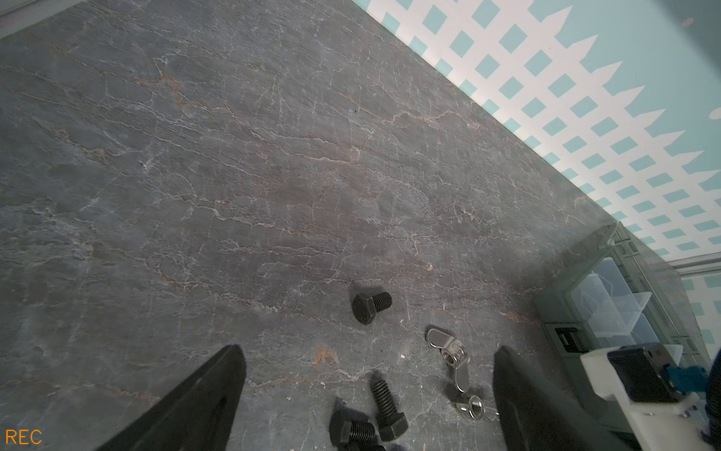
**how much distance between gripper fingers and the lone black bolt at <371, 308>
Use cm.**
11.6

